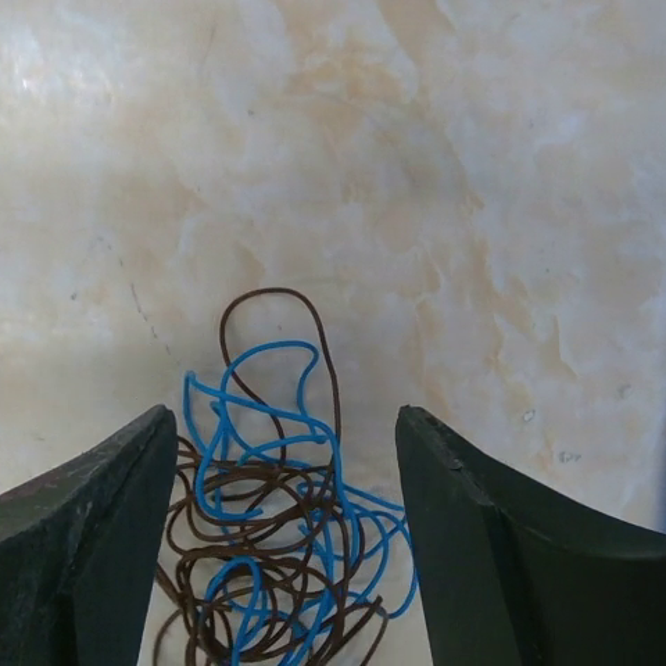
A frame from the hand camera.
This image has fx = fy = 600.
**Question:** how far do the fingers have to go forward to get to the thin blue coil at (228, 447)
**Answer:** ~27 millimeters

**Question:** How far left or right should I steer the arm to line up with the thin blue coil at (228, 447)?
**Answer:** left 23 millimeters

